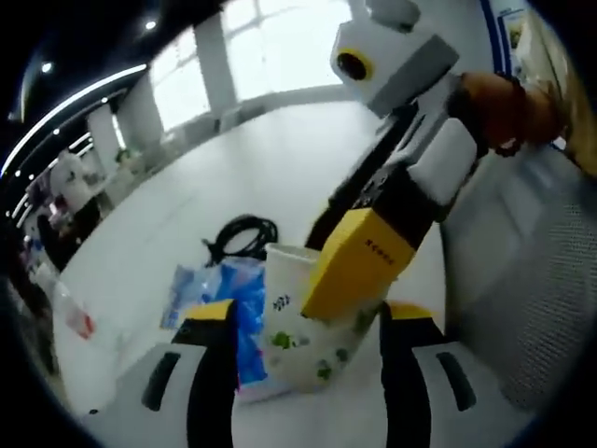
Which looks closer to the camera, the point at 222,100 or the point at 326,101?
the point at 326,101

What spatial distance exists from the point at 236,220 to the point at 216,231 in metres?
0.05

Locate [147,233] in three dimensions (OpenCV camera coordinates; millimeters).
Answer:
(-394, 36, 375)

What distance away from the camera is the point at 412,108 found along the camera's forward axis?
99mm

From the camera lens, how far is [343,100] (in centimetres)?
196.5

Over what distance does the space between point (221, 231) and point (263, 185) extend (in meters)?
0.17

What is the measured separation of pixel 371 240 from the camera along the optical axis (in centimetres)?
6.5

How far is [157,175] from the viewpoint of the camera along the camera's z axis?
2.670 ft

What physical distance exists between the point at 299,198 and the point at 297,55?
2.36 m

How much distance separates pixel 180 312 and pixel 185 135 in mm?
2454

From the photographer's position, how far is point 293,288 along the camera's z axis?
86mm

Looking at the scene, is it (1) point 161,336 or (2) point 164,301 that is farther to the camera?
(2) point 164,301

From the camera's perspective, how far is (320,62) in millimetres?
1744

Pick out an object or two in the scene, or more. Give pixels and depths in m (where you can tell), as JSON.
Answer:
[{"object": "blue tissue pack", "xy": [241, 297]}, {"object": "coiled black cable", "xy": [238, 238]}, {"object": "white table", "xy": [177, 196], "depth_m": 0.502}, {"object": "red label", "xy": [84, 323]}]

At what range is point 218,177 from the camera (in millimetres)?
539

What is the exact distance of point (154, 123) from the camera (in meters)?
3.14

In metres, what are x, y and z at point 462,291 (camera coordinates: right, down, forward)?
(0.168, 0.078, 0.153)

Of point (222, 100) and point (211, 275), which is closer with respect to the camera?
point (211, 275)
